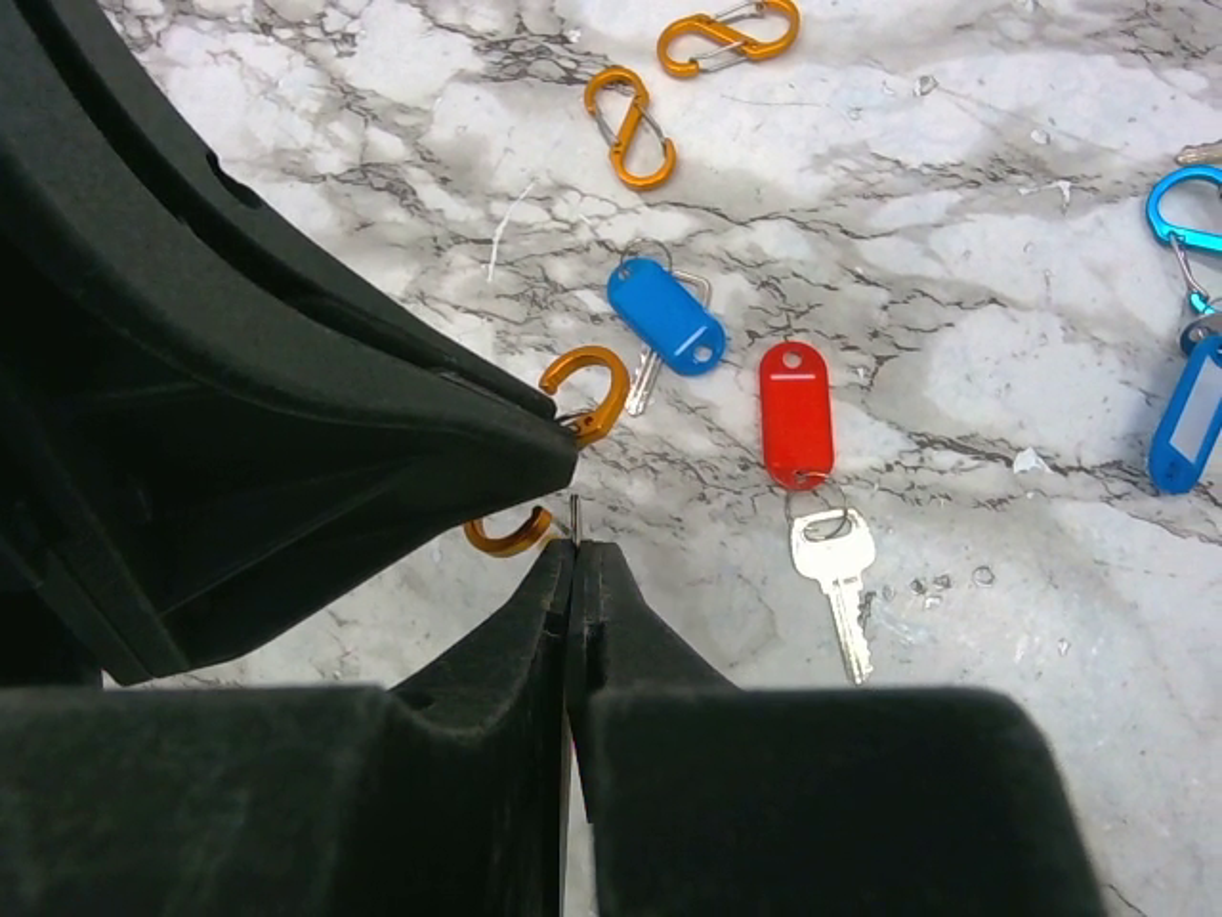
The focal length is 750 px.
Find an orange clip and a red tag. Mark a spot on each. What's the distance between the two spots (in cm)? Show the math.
Orange clip: at (617, 75), depth ≈ 27.6 cm
Red tag: at (795, 386), depth ≈ 24.0 cm
Difference across the image ≈ 13.1 cm
Depth difference = 27.6 - 24.0 = 3.6 cm
Total distance = √(difference across the image² + depth difference²) = √(13.1² + 3.6²) = 13.6 cm
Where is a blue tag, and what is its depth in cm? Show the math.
Pixel: (652, 300)
Edges: (619, 266), (713, 366)
Apparent size = √((713 - 619)² + (366 - 266)²) = 137 px
Actual size ≈ 4.8 cm
Depth = focal length × actual size / apparent size = 750 × 4.8 / 137 = 26.3 cm
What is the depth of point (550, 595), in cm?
11.0
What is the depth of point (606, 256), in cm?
26.7
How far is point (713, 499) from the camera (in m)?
0.243
